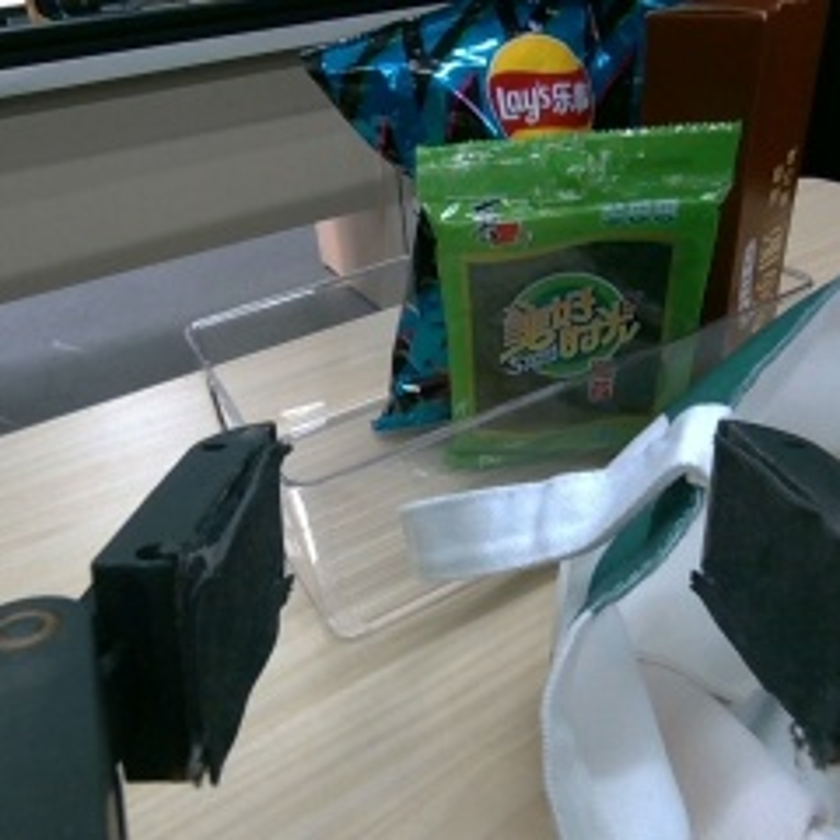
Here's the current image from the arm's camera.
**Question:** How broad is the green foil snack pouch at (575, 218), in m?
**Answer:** 0.105 m

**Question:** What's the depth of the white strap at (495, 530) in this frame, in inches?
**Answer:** 8.3 in

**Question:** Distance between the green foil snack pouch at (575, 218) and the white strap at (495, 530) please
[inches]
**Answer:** 5.2 in

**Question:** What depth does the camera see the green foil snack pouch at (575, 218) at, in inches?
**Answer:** 11.1 in

